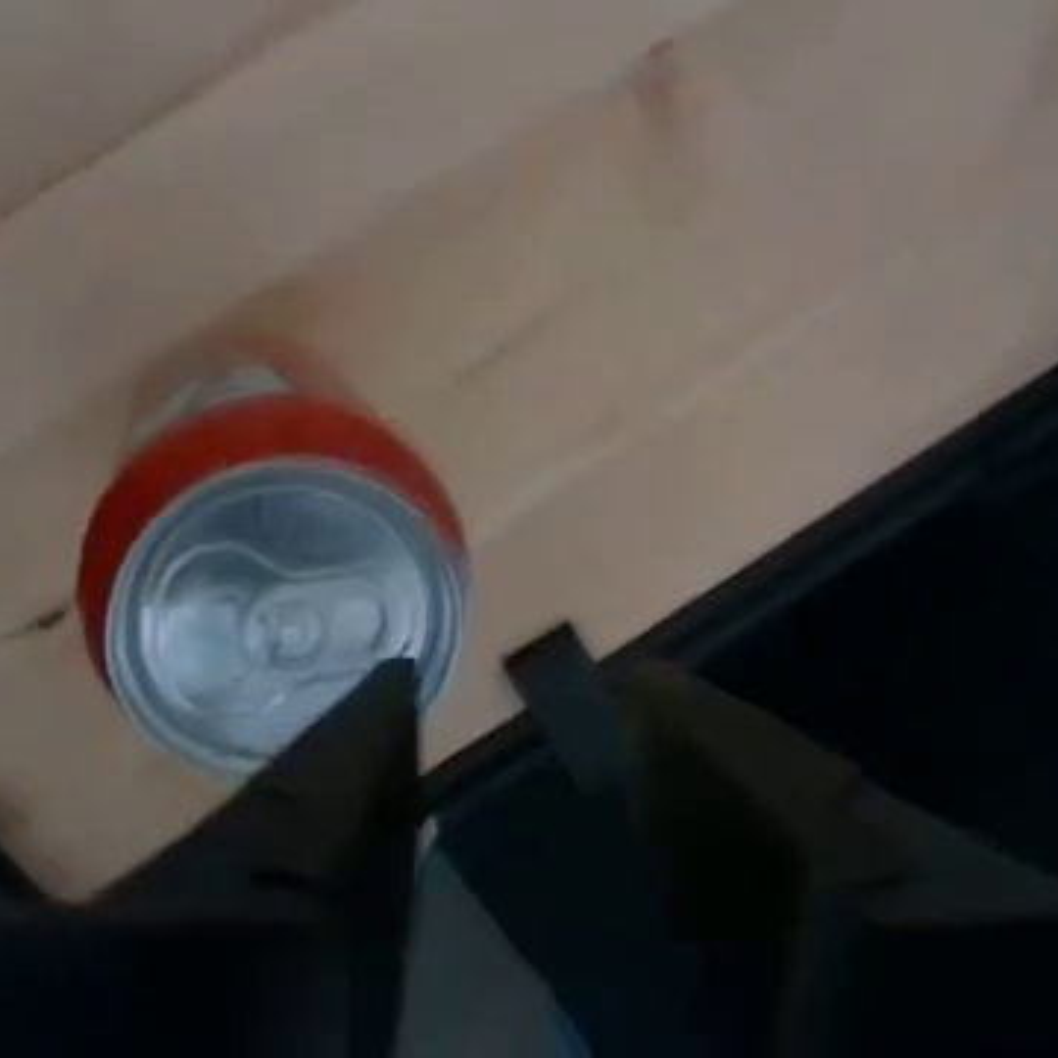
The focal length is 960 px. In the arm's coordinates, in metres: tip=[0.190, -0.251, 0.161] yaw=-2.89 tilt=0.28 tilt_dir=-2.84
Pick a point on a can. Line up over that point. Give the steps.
Can: pixel (274, 548)
Spot straight below the gripper: (410, 577)
Error right in the image ~ -0.021 m
Error up in the image ~ 0.006 m
Image right, in the arm's axes = (cos(yaw), sin(yaw)) = (cos(-2.89), sin(-2.89)) = (-0.969, -0.249)
Image up, in the arm's axes = (-sin(yaw), cos(yaw)) = (0.249, -0.969)
Move = error right * image right + error up * image up = -0.021 * (-0.969, -0.249) + 0.006 * (0.249, -0.969) = (0.022, -0.001) m
Target = tip + move = (0.190, -0.251) + (0.022, -0.001) = (0.212, -0.252) m
Distance to move = sqrt(0.022**2 + (-0.001)**2) = 0.022 m
Lined up to begin with (within 0.02 m)? 0.022 >= 0.02, so no
